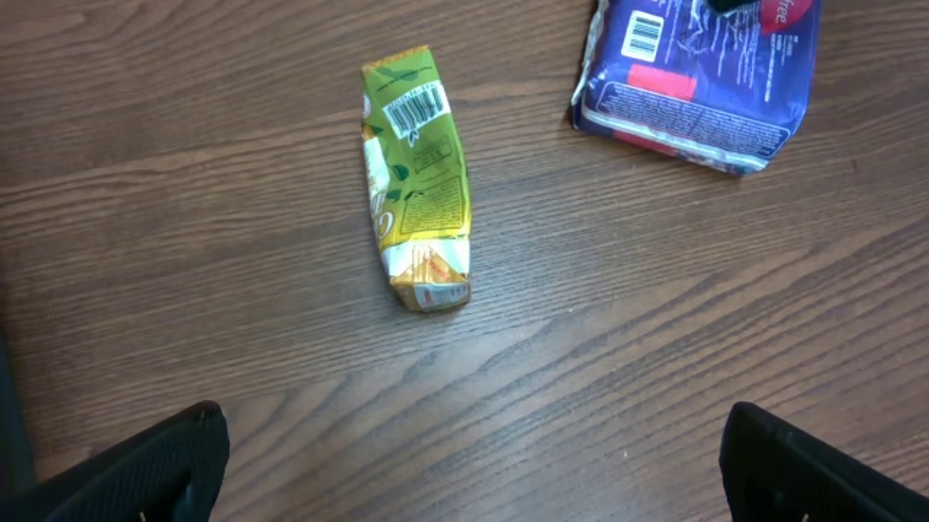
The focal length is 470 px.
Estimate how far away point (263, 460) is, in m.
0.246
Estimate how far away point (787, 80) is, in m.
0.271
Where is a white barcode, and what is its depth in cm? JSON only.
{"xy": [643, 29], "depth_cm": 28.0}
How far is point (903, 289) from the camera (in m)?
0.290
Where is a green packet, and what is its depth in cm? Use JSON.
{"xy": [414, 157], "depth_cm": 23.9}
